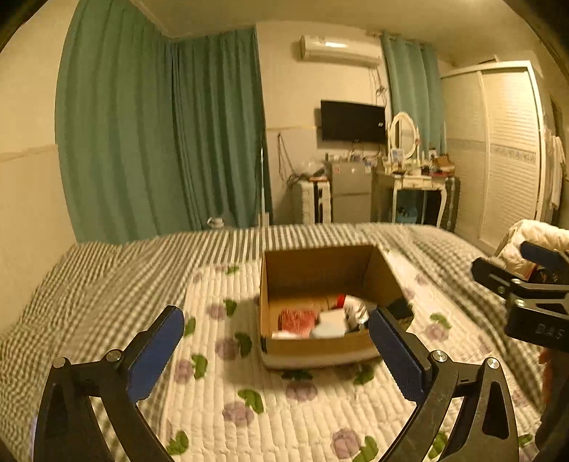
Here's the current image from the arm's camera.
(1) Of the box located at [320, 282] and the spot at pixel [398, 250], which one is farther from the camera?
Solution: spot at pixel [398, 250]
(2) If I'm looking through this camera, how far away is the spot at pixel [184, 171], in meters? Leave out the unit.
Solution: 2.135
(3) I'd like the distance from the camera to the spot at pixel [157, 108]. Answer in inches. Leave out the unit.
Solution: 61.6
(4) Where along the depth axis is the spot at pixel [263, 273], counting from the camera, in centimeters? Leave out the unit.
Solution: 36.0
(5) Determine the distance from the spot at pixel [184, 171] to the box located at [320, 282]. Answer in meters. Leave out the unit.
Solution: 2.148
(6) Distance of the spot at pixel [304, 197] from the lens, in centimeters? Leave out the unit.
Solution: 193.1
